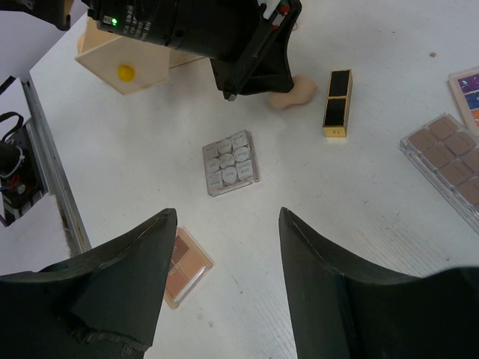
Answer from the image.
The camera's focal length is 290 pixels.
Question: What lateral offset separates the colourful palette at (462, 81) from the gripper's fingertips? Answer in centimetres.
Answer: right: 22.7 cm

Question: How far in the gripper's pointing direction does the colourful palette at (462, 81) lie beyond the fingertips? Answer in centimetres.
Answer: 18.1 cm

